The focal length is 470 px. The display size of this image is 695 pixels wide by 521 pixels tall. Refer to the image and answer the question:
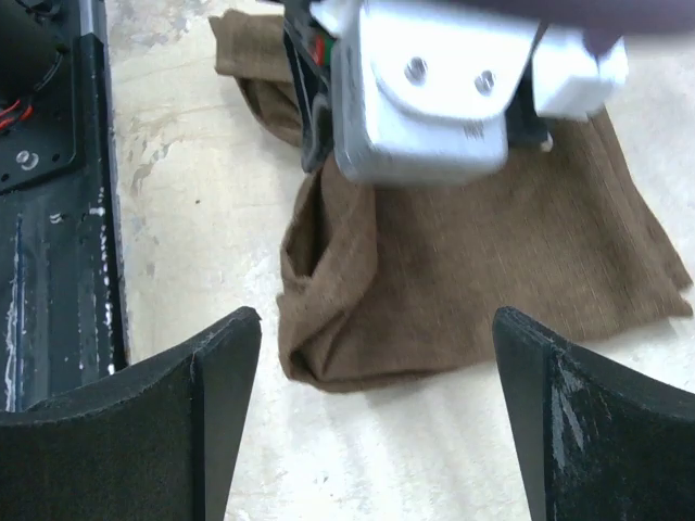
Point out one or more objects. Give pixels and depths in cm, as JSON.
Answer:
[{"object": "napkin", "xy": [520, 250], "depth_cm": 23.4}]

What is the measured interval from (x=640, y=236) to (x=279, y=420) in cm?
19.9

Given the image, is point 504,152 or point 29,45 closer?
point 504,152

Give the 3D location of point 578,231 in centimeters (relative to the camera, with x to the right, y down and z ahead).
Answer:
(11.5, -1.4, 22.8)

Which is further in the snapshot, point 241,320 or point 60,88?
point 60,88

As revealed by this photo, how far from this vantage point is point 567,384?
0.089 m

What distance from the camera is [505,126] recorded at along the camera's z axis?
122 millimetres

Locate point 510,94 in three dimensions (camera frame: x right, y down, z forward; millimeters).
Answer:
(42, -42, 118)

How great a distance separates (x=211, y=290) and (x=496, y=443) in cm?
17.7

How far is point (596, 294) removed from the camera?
0.214m

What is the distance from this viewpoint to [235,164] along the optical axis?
310 mm

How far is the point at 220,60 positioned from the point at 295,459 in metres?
0.218

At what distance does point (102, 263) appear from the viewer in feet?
1.005

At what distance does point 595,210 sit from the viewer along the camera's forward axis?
22.6 centimetres

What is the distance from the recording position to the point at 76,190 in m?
0.334

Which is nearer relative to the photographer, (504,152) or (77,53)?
(504,152)

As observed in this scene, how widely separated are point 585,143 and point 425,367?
0.465 ft

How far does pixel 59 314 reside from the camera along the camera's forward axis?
300 mm
